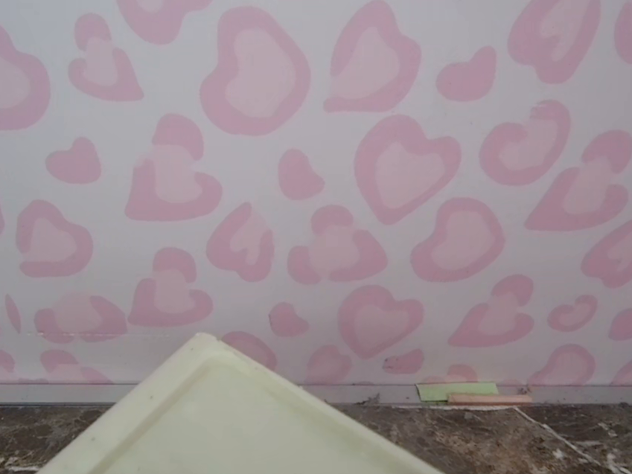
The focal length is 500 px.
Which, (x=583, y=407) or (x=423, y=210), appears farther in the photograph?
(x=583, y=407)

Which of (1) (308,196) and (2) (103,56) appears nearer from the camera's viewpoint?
(2) (103,56)

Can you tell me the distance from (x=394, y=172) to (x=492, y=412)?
0.714 ft

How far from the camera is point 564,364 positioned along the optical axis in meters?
0.479

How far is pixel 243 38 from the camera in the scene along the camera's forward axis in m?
0.315

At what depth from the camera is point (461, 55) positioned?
0.335m

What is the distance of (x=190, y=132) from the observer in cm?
33.8

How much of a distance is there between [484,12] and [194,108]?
187 millimetres

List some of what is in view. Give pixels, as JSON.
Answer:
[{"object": "cabinet", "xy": [220, 449]}]

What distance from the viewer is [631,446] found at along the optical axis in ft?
1.377

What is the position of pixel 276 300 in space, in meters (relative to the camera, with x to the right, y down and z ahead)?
(-0.034, 0.051, 0.411)

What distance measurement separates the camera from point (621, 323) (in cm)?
46.0

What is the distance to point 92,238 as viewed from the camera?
1.204ft

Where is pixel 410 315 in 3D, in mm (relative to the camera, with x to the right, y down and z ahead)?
(79, 65, 433)

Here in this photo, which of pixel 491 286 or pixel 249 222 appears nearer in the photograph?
pixel 249 222

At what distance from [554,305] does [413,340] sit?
12.0 cm

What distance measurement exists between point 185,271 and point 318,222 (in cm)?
11.2

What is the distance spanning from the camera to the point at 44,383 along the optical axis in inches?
16.58
